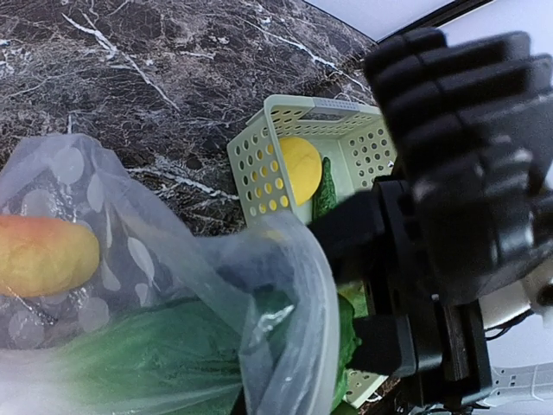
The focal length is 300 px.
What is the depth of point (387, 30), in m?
0.607
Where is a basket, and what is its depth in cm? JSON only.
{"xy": [346, 130], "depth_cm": 37.5}
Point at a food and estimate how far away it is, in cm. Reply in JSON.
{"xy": [302, 159], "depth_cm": 27.3}
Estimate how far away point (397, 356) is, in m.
0.083
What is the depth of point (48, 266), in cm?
15.5
